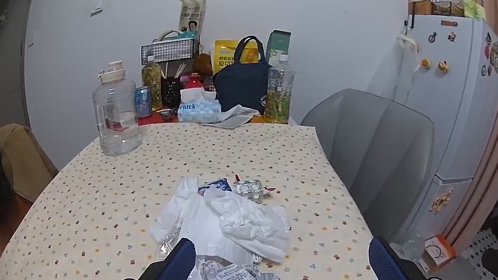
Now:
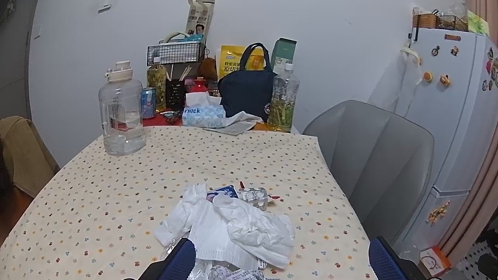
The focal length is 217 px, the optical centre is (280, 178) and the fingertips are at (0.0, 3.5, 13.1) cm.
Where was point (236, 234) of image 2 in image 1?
[228, 228]
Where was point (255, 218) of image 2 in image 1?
[247, 211]
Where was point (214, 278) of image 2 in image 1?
[205, 273]
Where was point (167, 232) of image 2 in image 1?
[161, 229]
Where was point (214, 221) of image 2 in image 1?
[206, 215]
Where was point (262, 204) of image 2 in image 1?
[257, 197]
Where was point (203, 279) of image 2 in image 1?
[196, 275]
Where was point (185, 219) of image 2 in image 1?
[178, 215]
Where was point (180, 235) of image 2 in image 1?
[173, 231]
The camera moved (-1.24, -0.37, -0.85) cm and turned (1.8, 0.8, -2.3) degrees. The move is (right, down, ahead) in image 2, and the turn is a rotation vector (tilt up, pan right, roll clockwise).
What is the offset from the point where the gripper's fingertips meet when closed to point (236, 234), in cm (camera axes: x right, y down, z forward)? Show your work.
Match in image 1: (228, 228)
Lens distortion: small
Corrected for the turn = (228, 228) rotated by (-1.8, -0.8, 2.3) degrees = (222, 233)
Disparity in x = 222 - 236 = -14 px
Pixels from centre = 222 - 280 = -58 px
Depth = (focal length × move right - pixels from centre × move ahead) / disparity = (217 × (-1.24) - (-58) × (-0.85)) / (-14) = (-269.08 - 49.3) / (-14) = -318.38 / (-14) = 22.7 cm
Right of the camera ≈ -4.8 cm
Down from the camera ≈ 6.1 cm
Offset = (right, down, depth) - fingertips = (-4.8, 6.1, 22.7) - (0.0, 3.5, 13.1) = (-4.8, 2.6, 9.6) cm
Between the fingers? no
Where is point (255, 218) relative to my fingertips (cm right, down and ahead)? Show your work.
Match in image 1: (247, 211)
Lens distortion: small
Corrected for the turn = (247, 211) rotated by (-1.8, -0.8, 2.3) degrees = (242, 217)
Disparity in x = 242 - 255 = -13 px
Pixels from centre = 242 - 280 = -38 px
Depth = (focal length × move right - pixels from centre × move ahead) / disparity = (217 × (-1.24) - (-38) × (-0.85)) / (-13) = (-269.08 - 32.3) / (-13) = -301.38 / (-13) = 23.2 cm
Right of the camera ≈ -2.8 cm
Down from the camera ≈ 4.4 cm
Offset = (right, down, depth) - fingertips = (-2.8, 4.4, 23.2) - (0.0, 3.5, 13.1) = (-2.8, 0.9, 10.1) cm
Between the fingers? no
